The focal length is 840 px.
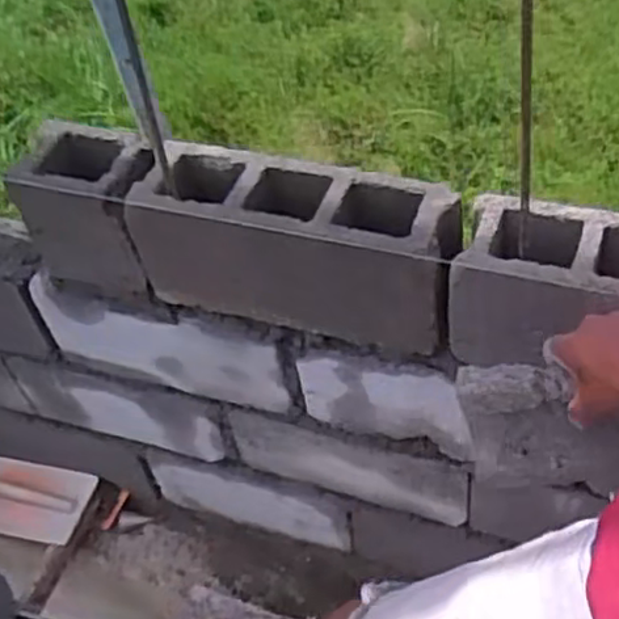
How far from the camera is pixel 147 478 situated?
1.814 meters

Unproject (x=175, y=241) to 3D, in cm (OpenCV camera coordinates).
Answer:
(-17.2, -8.6, 112.4)

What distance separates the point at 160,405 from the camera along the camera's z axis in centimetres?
151.7

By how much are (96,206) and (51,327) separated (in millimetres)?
384

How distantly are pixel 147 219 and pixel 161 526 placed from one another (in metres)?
0.949

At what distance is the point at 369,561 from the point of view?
169.9cm

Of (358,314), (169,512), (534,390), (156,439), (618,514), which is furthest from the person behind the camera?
(169,512)

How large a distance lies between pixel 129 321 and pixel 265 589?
68.0cm

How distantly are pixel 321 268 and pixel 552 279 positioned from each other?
283 mm

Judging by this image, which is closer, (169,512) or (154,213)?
(154,213)

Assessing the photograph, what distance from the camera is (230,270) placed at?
1125mm

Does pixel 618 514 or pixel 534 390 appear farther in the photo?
pixel 534 390

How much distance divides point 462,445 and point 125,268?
546 millimetres

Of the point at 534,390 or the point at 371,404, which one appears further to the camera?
the point at 371,404

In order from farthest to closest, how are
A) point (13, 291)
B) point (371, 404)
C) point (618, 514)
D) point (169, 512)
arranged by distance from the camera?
1. point (169, 512)
2. point (13, 291)
3. point (371, 404)
4. point (618, 514)

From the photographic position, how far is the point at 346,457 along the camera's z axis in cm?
139.9

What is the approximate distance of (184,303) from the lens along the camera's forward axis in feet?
4.050

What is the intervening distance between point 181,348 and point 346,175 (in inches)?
16.68

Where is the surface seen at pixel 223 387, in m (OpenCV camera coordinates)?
(-0.137, 0.127, 1.377)

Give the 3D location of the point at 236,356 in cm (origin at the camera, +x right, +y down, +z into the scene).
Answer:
(-10.9, 7.2, 129.5)

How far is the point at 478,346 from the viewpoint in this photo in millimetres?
1046

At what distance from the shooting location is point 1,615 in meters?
1.637

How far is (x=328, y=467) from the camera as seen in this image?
1.452 metres
